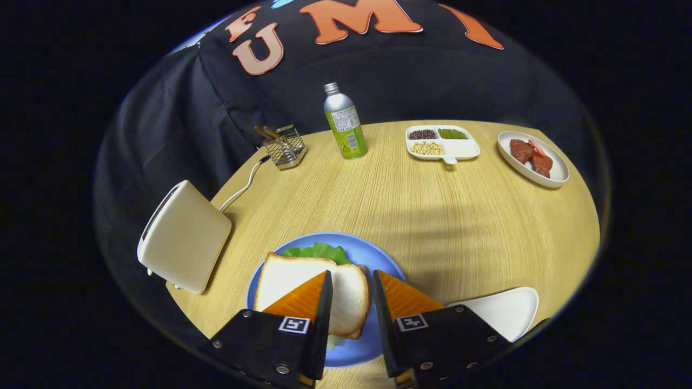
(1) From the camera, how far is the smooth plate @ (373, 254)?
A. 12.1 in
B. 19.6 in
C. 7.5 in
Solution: C.
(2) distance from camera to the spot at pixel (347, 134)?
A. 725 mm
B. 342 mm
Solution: B.
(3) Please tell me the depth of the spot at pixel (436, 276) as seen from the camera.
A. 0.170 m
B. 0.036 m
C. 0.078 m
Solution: A.
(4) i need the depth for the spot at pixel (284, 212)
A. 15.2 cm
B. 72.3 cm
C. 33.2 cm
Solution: C.
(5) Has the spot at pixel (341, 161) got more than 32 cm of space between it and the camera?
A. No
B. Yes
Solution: B.
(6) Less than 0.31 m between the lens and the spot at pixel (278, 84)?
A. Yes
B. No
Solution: B.
